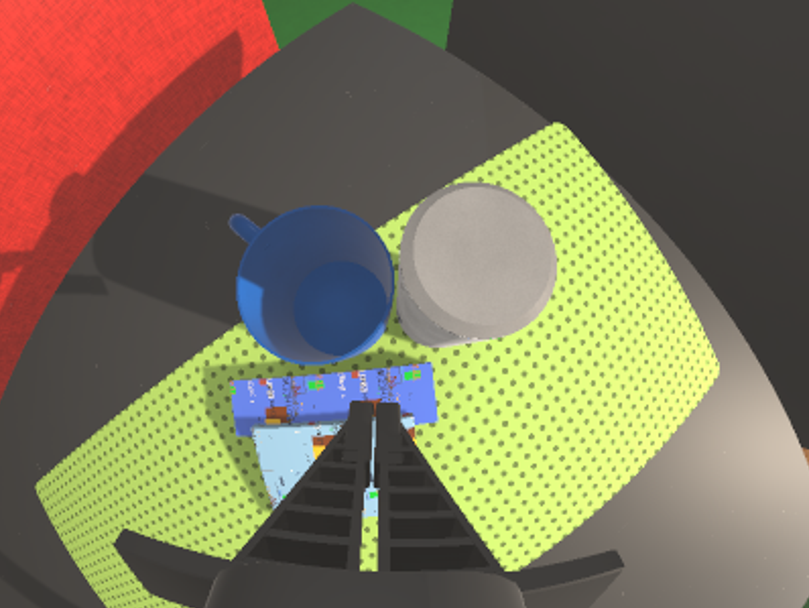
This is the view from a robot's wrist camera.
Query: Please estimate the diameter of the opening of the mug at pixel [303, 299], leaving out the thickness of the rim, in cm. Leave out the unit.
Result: 6.8
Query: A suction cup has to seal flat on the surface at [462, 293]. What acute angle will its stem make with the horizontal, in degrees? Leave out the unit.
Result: 90
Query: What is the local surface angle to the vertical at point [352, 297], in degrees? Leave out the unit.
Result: 90
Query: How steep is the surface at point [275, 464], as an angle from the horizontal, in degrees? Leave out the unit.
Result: 13
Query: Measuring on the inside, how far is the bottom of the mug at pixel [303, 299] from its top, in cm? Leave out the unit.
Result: 8.4
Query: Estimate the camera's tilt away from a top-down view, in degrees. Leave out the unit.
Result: 8
